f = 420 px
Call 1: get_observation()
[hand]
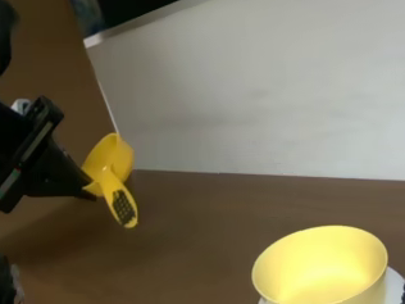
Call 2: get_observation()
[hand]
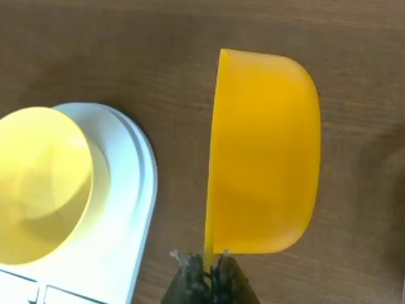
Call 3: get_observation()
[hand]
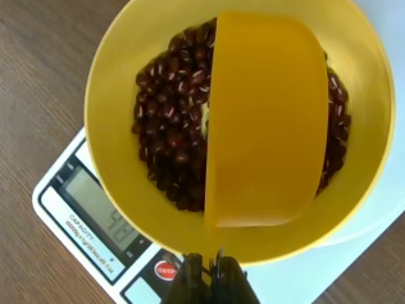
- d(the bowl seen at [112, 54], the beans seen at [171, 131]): 4 cm.
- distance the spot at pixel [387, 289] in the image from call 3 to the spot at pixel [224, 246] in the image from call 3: 12 cm.
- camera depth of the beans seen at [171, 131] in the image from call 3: 19 cm.
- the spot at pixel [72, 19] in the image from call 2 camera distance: 45 cm.
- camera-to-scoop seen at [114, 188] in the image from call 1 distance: 37 cm.
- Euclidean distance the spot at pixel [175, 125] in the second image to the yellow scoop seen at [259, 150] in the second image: 29 cm.
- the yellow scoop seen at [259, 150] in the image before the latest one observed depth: 10 cm.
